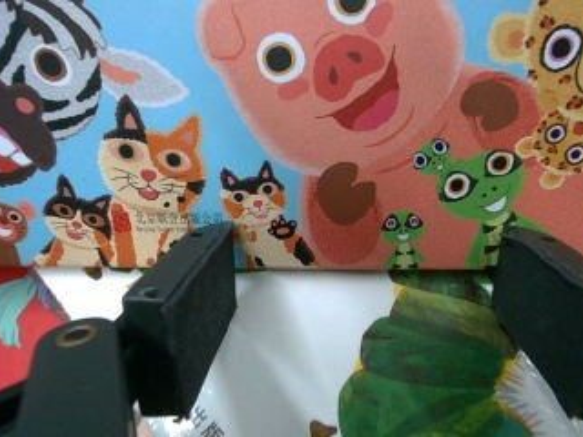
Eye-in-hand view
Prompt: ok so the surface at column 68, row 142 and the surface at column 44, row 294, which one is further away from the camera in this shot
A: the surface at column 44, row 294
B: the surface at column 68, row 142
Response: A: the surface at column 44, row 294

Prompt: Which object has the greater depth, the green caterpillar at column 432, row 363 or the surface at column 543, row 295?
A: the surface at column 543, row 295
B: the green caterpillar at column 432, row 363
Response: B: the green caterpillar at column 432, row 363

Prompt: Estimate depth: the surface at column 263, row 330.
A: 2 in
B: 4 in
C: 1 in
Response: B: 4 in

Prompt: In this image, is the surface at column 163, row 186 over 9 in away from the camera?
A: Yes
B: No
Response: B: No

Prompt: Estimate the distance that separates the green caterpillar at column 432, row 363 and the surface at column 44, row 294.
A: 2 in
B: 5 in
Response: B: 5 in

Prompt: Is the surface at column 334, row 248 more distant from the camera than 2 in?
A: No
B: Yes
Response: B: Yes

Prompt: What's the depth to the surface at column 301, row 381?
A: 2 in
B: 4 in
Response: B: 4 in

